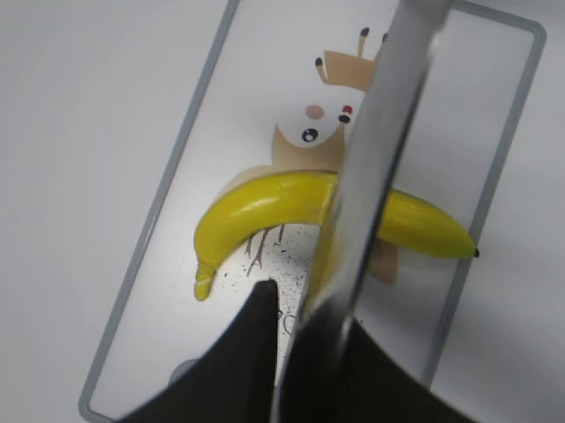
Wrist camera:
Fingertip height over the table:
18.7 centimeters
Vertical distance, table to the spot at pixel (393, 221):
3.4 centimeters
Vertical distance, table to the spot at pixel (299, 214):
3.3 centimeters
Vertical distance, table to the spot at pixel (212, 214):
2.9 centimeters
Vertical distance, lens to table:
30.8 centimeters
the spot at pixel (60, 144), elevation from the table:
0.0 centimeters
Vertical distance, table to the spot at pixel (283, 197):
3.6 centimeters
